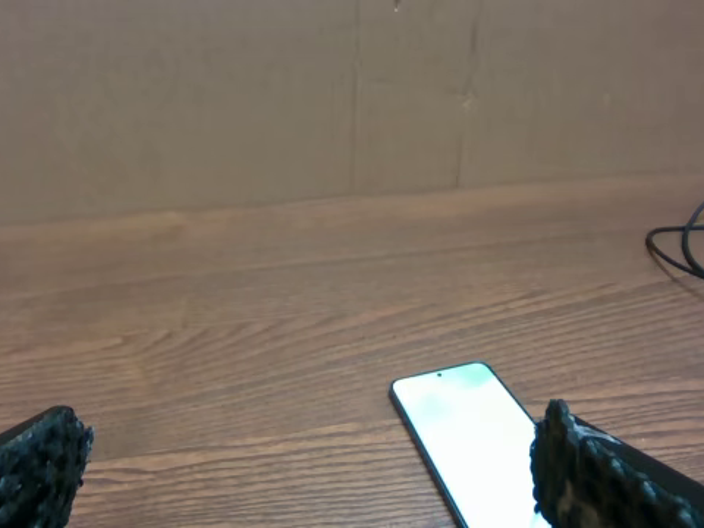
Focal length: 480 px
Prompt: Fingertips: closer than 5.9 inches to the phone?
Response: No.

